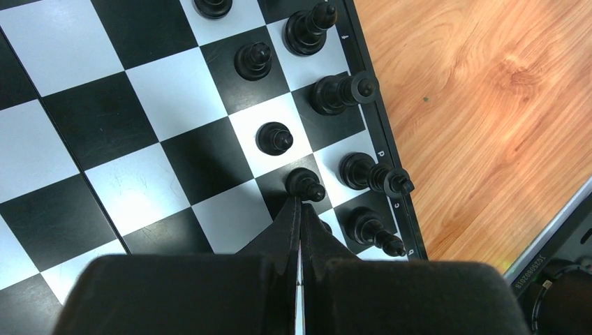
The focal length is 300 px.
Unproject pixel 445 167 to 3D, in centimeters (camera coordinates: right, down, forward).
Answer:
(9.5, -0.2, 19.8)

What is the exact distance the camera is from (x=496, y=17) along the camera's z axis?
7.61 inches

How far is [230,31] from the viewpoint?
0.433 feet

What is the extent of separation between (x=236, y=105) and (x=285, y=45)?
36mm

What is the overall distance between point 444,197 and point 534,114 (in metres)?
0.094

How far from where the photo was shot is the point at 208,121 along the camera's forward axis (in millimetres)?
134

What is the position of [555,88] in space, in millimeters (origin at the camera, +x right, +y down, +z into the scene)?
(186, -60, 218)

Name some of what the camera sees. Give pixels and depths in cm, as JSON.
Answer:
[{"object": "black pawn", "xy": [305, 184], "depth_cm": 14.0}]

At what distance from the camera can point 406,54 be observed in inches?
7.01

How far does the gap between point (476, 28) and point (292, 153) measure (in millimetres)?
148

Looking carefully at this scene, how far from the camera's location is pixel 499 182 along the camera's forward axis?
214mm

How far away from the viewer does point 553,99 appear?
0.718 ft

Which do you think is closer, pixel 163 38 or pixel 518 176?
pixel 163 38

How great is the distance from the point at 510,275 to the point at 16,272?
301 millimetres

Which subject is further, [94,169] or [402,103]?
[402,103]

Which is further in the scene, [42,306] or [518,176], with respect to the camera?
[518,176]

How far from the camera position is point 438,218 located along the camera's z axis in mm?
203

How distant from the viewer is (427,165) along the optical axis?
19.4 cm
